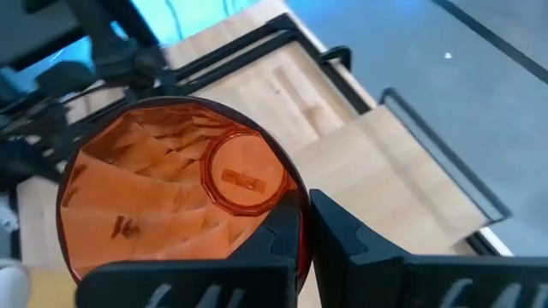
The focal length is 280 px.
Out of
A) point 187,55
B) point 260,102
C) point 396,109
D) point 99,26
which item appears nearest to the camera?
point 396,109

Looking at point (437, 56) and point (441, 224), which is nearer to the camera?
point (441, 224)

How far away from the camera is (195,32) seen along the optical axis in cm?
81.2

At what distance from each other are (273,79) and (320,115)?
0.497 feet

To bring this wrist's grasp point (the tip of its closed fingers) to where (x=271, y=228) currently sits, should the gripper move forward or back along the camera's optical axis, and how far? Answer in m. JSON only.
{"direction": "back", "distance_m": 0.037}

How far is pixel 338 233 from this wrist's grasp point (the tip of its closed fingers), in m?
0.040

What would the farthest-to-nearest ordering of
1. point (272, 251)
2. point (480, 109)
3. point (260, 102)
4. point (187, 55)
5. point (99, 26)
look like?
point (480, 109), point (187, 55), point (260, 102), point (99, 26), point (272, 251)

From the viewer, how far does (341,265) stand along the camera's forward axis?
0.063 m

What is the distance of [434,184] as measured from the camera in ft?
1.136

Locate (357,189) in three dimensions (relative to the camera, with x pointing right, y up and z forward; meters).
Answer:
(0.100, -0.045, 0.359)

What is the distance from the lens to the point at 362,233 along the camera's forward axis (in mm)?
70

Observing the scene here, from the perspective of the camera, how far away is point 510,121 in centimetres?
136.8

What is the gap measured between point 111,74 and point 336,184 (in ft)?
1.490

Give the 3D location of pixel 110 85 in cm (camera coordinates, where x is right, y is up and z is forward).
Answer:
(-33.8, 13.9, 55.1)

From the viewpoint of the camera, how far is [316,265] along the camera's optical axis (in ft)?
0.279

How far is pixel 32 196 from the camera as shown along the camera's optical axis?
2.015 feet

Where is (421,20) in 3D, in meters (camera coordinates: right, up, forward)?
(0.911, 0.863, 1.767)

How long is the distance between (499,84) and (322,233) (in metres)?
1.860

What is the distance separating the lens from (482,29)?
1660mm

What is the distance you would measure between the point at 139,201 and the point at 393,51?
6.067 feet

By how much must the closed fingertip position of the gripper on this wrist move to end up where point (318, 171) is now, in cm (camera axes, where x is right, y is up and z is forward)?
(4.3, -0.5, 26.9)

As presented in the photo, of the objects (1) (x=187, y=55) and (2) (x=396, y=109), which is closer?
(2) (x=396, y=109)

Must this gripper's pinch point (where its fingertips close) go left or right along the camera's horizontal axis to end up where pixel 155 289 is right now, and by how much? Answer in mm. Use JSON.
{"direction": "left", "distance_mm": 26}

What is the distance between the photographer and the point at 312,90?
0.617 metres

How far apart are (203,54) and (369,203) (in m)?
0.577

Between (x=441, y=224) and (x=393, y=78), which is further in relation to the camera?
(x=393, y=78)

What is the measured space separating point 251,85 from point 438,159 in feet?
1.417
